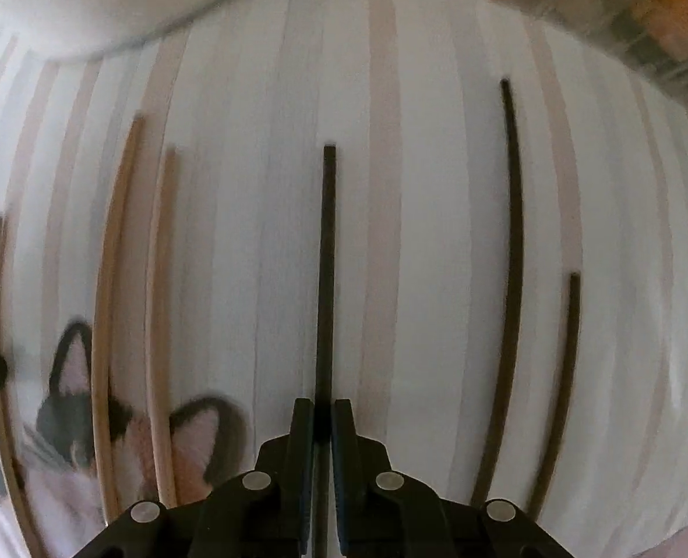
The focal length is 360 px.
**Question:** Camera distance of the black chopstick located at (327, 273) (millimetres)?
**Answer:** 106 mm

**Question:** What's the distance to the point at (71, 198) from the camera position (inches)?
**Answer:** 4 in

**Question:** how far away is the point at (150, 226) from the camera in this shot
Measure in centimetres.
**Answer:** 10 cm

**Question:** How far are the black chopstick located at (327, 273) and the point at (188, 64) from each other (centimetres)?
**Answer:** 10 cm

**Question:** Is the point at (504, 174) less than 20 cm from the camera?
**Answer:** Yes

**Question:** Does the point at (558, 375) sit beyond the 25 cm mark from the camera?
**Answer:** No

